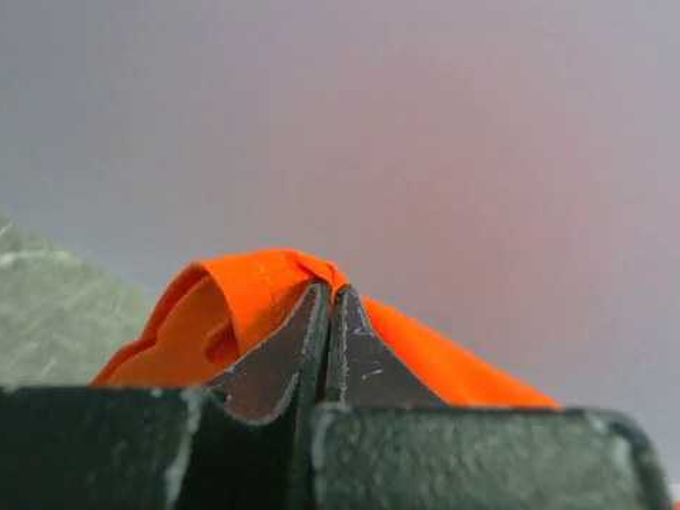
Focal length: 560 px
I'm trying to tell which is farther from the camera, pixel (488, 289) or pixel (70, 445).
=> Pixel (488, 289).
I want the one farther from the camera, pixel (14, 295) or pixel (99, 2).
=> Pixel (14, 295).
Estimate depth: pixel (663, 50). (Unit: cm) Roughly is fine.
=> 42 cm.
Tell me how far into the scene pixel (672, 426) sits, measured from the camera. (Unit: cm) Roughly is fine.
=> 79 cm.
